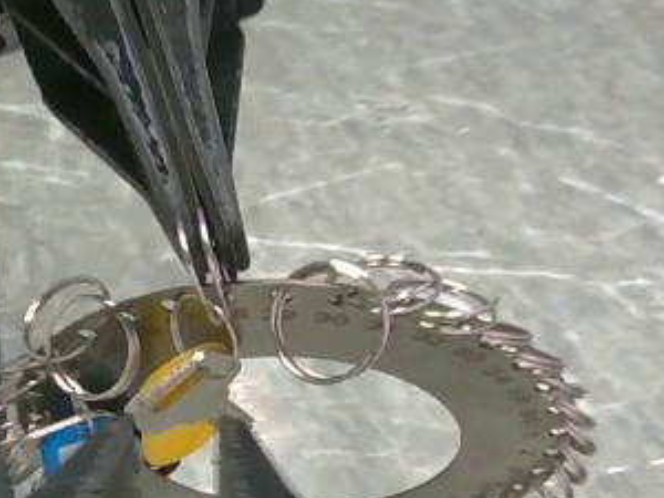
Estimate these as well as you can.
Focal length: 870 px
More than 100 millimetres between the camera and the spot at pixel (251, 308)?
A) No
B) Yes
B)
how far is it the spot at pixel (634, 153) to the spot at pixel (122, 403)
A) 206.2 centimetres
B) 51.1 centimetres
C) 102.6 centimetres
B)
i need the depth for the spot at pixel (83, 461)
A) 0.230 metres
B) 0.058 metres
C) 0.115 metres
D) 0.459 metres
C)
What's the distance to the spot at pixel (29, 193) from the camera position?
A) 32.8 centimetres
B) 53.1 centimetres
B)
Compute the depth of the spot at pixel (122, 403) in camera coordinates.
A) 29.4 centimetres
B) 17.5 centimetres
B)
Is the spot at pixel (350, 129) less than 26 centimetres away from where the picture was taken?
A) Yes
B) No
B)
